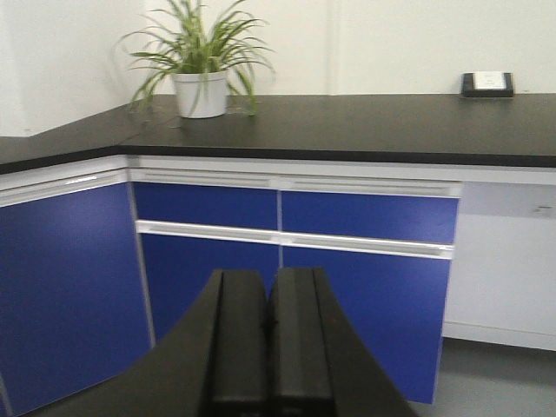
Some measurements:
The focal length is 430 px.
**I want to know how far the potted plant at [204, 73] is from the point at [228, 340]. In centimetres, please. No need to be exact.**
112 centimetres

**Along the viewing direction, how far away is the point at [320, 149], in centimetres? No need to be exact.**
90 centimetres

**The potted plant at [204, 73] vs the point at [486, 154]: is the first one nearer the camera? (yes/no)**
no

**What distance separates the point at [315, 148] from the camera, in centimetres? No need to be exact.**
91 centimetres

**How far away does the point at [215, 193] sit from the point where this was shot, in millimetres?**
1036 millimetres

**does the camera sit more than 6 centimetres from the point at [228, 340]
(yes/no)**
yes

